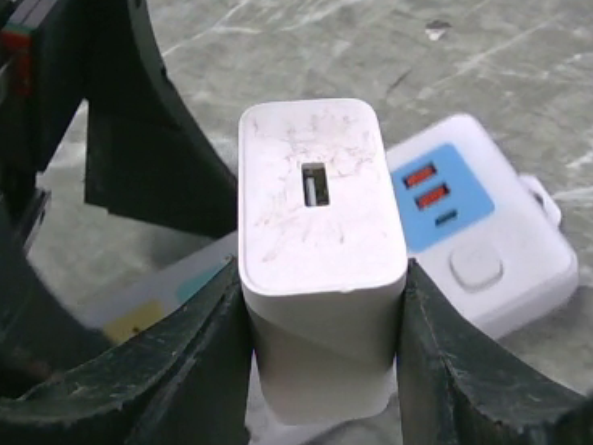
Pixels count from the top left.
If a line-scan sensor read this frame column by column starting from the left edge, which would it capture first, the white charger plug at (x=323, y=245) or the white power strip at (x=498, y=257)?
The white charger plug.
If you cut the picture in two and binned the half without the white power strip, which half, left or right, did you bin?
Left.
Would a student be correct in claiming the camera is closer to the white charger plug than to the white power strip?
Yes.
